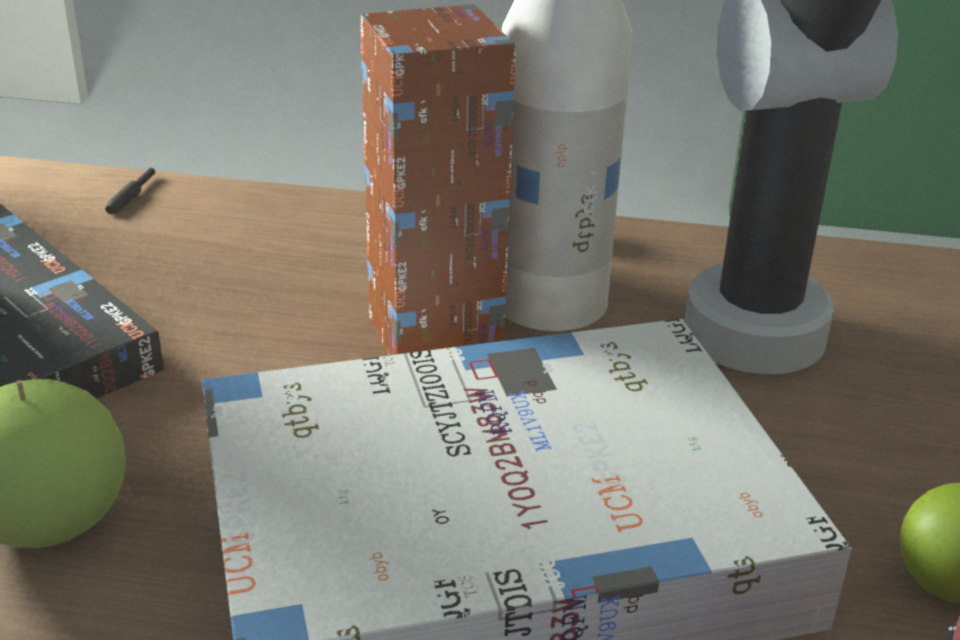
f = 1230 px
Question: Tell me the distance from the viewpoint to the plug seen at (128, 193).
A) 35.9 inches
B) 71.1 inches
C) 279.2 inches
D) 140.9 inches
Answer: A)

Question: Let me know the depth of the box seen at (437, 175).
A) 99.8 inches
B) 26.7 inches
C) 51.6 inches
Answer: B)

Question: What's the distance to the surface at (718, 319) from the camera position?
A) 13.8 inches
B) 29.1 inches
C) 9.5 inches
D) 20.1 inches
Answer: B)

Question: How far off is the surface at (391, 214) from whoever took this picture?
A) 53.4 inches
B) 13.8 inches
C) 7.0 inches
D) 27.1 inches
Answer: D)

